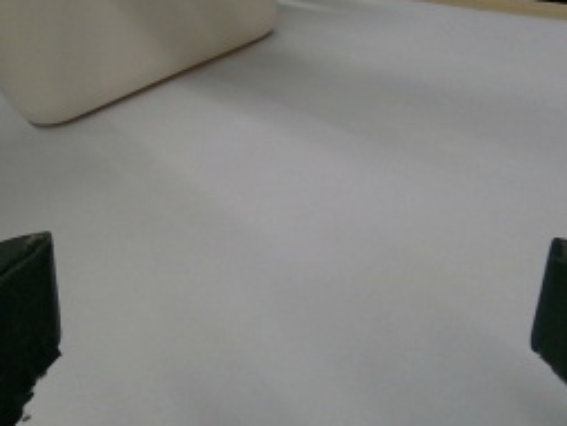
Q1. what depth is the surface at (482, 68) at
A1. roughly 13.5 inches

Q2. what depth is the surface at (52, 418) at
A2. roughly 6.6 inches

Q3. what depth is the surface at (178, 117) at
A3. roughly 13.6 inches

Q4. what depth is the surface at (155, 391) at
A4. roughly 6.8 inches

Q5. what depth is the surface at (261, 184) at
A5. roughly 10.5 inches

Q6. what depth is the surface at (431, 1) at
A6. roughly 18.7 inches

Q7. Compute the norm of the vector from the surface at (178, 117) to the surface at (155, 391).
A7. roughly 8.6 inches

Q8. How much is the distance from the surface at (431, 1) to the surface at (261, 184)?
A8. roughly 12.5 inches

